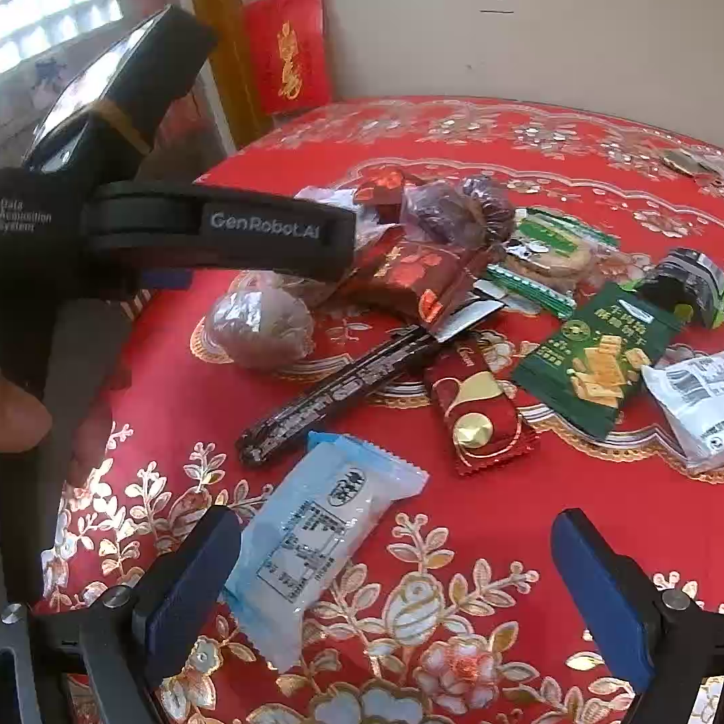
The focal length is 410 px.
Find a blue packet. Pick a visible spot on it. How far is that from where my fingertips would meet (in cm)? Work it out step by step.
Where the fingertips would meet: at (399, 519), depth ≈ 12.9 cm
Blue packet: at (320, 538), depth ≈ 13.0 cm
Forward = object depth - fingertip depth = 13.0 - 12.9 = 0.1 cm
Right of the fingertips ≈ -2.6 cm
Down from the fingertips ≈ 0.7 cm
Straight-line distance = √(forward² + right² + down²) = √(0.1² + (-2.6)² + 0.7²) = 2.7 cm
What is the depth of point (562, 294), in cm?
19.6
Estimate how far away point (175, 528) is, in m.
0.155
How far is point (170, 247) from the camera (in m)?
0.087
